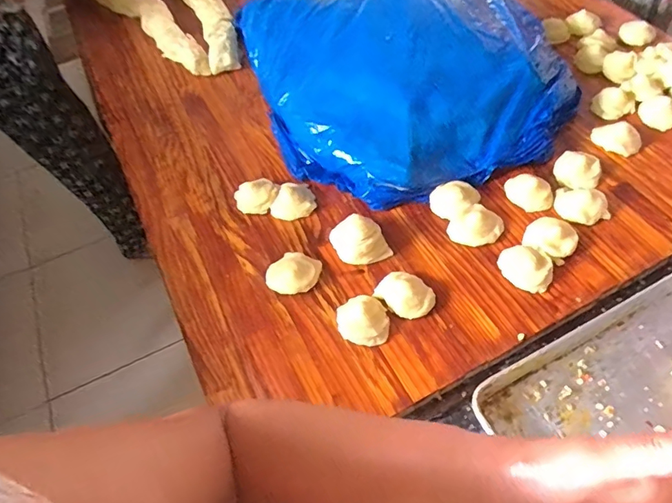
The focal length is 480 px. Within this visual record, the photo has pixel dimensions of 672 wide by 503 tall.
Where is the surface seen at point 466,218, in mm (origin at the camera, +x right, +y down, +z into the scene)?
(222, -55, 808)

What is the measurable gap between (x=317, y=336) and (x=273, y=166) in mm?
457

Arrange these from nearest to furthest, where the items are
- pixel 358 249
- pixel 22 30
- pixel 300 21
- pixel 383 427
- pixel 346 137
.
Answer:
pixel 383 427 → pixel 358 249 → pixel 346 137 → pixel 300 21 → pixel 22 30

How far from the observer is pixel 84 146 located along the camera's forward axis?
1.535m

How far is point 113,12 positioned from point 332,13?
25.86 inches

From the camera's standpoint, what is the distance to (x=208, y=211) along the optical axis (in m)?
0.930

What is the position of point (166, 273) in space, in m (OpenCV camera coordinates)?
(-0.287, 0.039, 0.872)

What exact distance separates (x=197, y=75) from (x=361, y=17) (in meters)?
0.428

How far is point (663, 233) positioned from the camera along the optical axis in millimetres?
759

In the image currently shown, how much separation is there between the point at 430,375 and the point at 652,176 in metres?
0.571

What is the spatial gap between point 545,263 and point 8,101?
1328mm

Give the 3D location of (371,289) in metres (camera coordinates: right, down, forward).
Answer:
(0.059, 0.063, 0.779)

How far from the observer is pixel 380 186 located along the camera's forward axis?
0.853 m

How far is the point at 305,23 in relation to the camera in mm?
1091

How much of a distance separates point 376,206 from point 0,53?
38.35 inches

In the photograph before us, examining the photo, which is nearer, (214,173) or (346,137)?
(346,137)

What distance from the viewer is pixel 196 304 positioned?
815mm

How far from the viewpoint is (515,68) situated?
0.915 m

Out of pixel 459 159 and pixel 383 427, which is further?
pixel 459 159

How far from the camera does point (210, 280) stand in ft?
2.727

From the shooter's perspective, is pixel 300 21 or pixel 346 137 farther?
pixel 300 21

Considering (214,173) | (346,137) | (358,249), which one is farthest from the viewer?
(214,173)

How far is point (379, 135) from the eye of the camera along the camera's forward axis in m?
0.883
